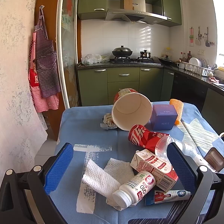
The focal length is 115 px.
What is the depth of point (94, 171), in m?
0.221
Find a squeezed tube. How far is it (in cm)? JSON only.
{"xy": [168, 195], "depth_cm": 17.0}
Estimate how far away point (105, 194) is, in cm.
17.8
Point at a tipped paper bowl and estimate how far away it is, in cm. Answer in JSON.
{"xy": [130, 111], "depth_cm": 43.1}
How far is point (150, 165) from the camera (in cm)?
20.9
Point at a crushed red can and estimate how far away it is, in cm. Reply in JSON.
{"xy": [143, 139], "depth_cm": 28.3}
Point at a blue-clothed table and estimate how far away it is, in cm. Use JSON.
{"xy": [86, 124], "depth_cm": 41.4}
